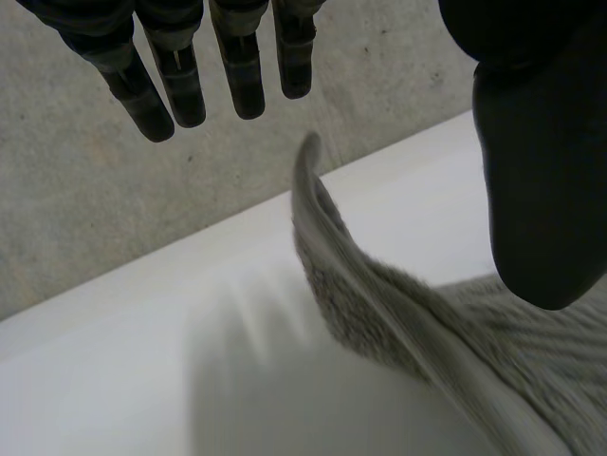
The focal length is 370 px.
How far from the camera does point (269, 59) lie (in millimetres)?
522

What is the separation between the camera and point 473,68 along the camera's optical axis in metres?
0.635

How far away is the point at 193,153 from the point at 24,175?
20.7 centimetres

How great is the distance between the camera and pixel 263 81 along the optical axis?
0.529 m

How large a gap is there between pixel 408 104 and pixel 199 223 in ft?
1.264

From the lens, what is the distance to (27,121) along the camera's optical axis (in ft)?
1.476

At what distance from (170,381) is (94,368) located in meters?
0.092

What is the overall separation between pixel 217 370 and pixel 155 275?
0.798ft

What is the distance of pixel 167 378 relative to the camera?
0.236 m

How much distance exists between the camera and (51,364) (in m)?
0.317

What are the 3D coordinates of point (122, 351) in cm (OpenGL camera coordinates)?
(-14.2, -9.4, -28.9)

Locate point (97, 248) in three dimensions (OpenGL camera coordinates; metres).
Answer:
(-0.286, -0.024, -0.510)

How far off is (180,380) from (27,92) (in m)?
0.422

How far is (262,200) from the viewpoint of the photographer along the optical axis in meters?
0.568

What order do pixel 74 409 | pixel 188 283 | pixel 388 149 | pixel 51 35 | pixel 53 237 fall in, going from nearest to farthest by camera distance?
1. pixel 74 409
2. pixel 188 283
3. pixel 51 35
4. pixel 53 237
5. pixel 388 149

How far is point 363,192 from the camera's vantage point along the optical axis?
0.437 metres

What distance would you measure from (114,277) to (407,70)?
535 mm

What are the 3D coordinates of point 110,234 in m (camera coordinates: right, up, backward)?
(-0.268, -0.004, -0.511)

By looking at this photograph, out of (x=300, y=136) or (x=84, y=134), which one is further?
(x=300, y=136)

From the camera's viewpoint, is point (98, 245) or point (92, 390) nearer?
point (92, 390)

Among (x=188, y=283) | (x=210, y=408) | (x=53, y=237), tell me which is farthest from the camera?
(x=53, y=237)

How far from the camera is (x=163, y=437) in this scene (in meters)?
0.191

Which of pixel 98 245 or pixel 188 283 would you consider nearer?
pixel 188 283
